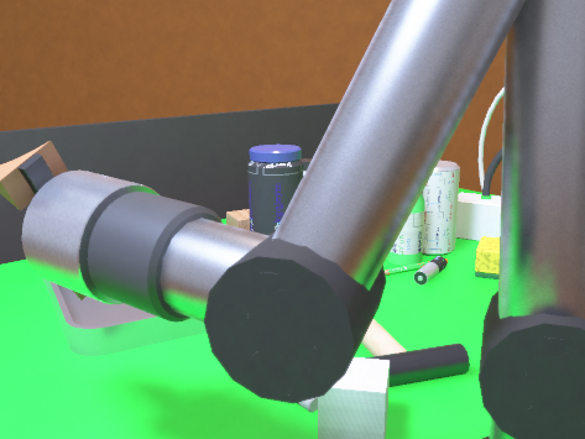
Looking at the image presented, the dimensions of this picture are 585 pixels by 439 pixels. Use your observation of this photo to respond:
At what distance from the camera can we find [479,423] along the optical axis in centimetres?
46.4

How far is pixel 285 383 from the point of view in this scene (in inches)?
10.84

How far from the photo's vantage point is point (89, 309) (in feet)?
2.212

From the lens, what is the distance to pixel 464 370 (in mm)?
523

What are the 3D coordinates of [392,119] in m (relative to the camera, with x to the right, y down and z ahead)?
(0.043, -0.043, 0.264)

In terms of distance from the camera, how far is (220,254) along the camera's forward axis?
30.3cm

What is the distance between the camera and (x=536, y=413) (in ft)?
0.999

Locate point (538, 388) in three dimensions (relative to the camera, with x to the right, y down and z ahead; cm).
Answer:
(12.0, 8.3, 30.1)

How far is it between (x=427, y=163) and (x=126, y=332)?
398mm

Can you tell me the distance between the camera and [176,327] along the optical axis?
0.605 meters

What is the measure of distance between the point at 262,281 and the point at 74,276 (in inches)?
5.29

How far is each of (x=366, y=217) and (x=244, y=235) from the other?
0.071 meters

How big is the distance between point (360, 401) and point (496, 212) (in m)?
0.531

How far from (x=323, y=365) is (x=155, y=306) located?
0.340 ft

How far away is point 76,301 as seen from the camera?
2.292 feet

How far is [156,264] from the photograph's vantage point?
31.5 cm

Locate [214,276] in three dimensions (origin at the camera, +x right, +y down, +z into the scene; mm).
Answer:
(-38, 28, 300)
